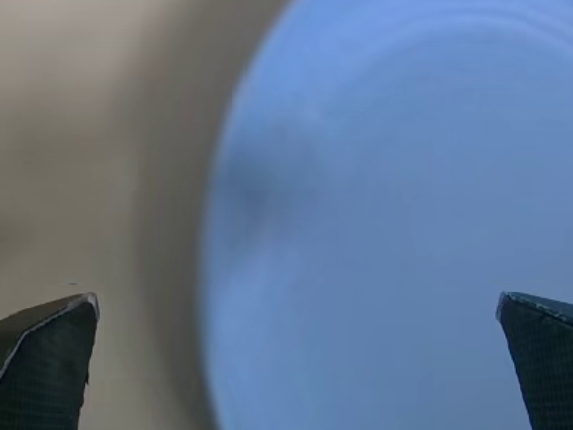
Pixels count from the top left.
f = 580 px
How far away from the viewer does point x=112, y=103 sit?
roughly 136mm
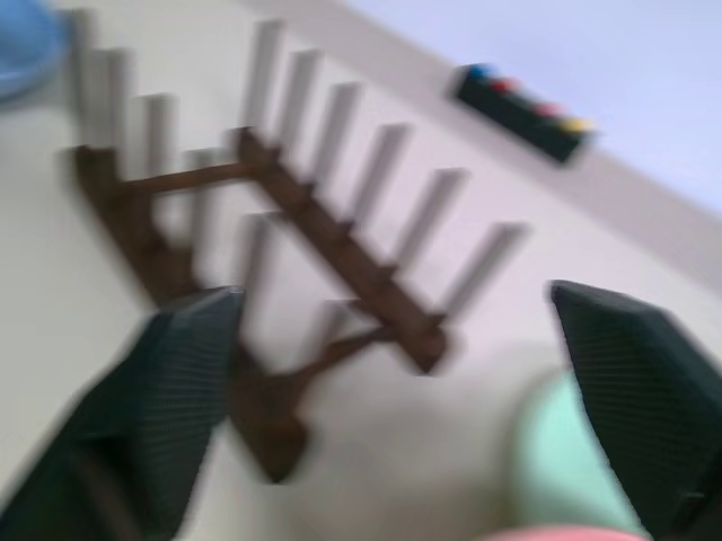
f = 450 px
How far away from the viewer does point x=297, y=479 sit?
roughly 188mm
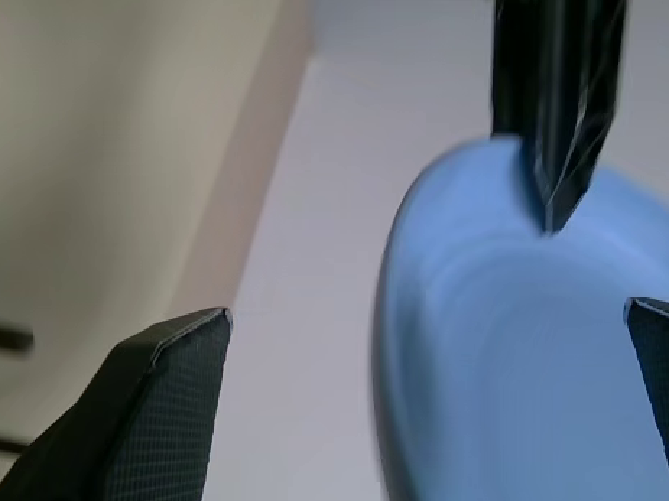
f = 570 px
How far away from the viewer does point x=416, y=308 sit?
roughly 141mm
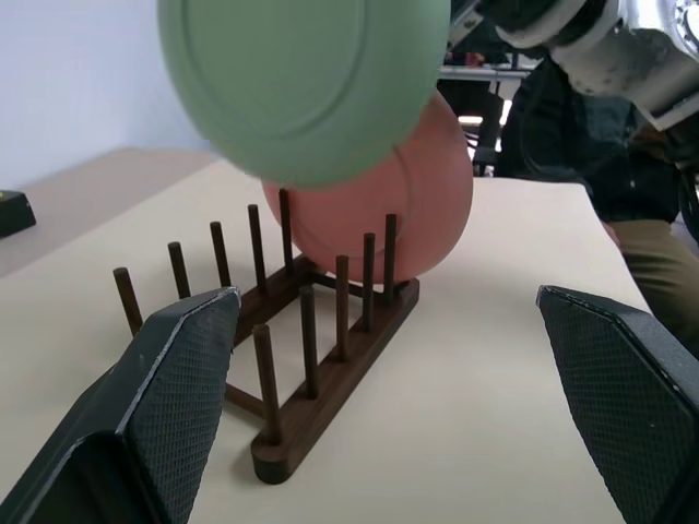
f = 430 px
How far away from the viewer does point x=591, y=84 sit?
roughly 290mm
